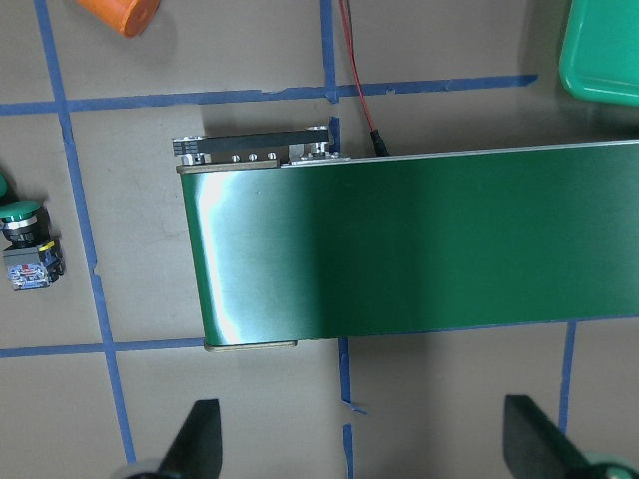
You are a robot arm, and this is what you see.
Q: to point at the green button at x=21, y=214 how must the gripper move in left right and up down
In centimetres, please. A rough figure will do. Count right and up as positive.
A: [-28, +5]
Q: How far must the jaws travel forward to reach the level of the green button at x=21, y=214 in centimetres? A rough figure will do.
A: 25
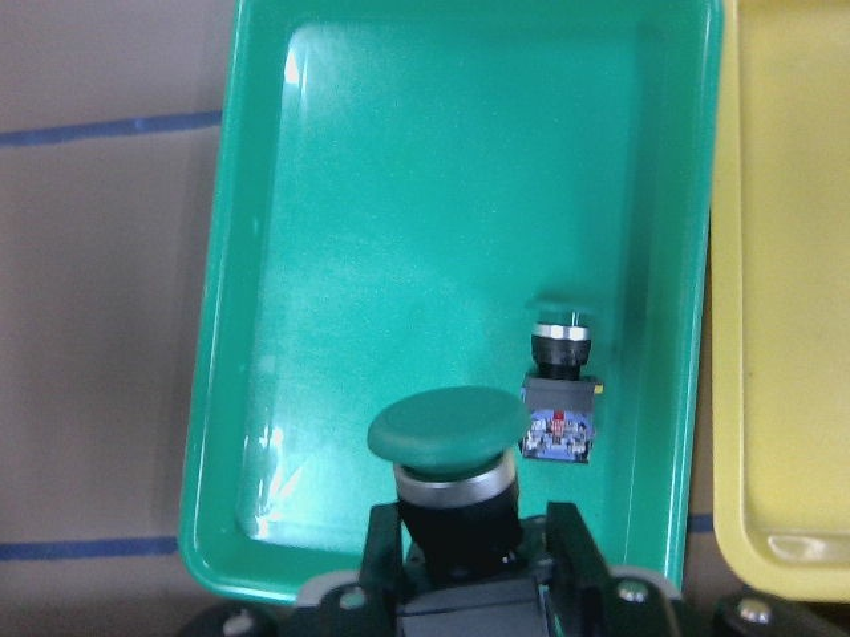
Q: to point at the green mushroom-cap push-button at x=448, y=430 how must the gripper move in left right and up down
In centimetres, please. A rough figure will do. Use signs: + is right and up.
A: [-1, +3]
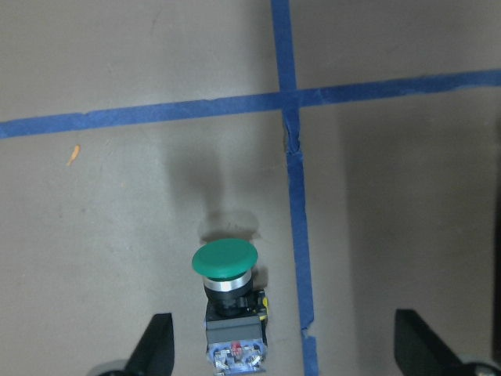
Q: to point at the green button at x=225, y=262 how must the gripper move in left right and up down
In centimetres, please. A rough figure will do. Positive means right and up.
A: [-3, +1]
